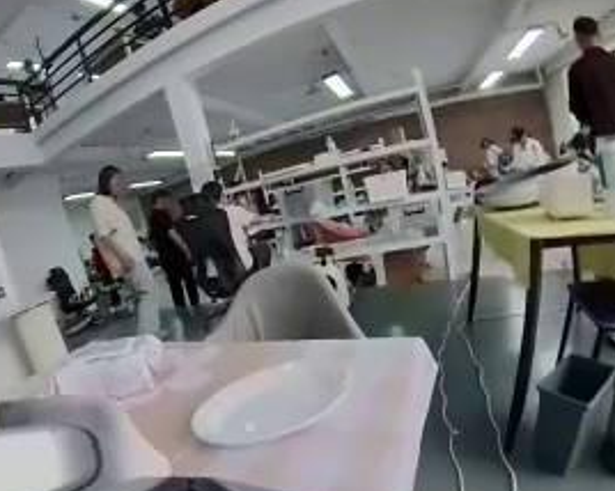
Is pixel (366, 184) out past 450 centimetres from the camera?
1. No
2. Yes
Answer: 1
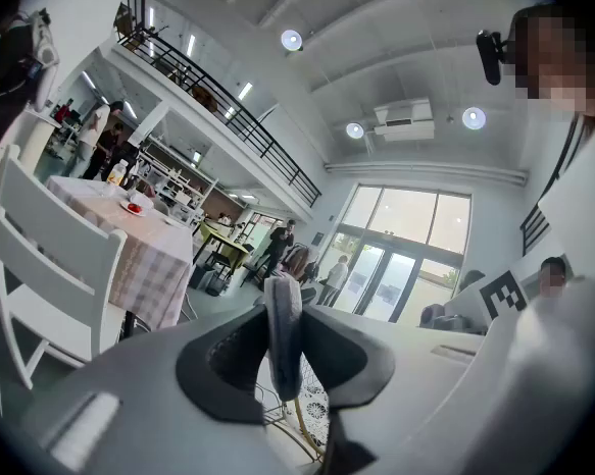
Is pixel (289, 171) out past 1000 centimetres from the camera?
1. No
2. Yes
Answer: 1
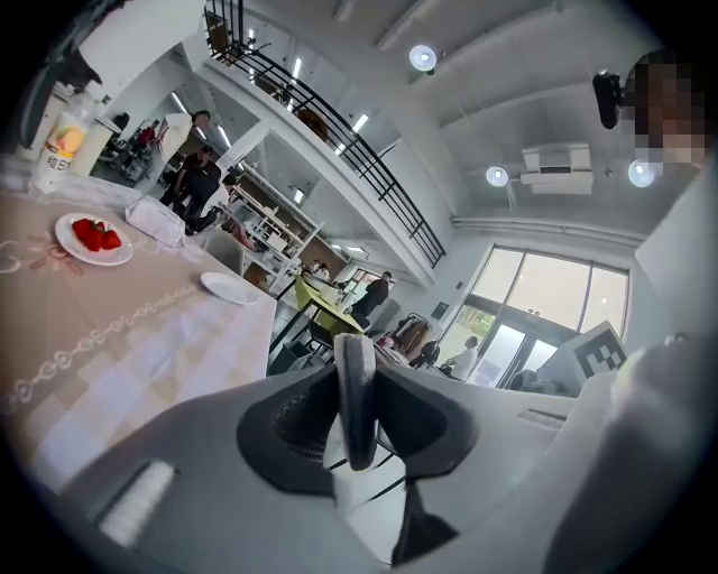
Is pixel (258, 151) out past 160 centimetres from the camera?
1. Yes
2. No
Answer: 1
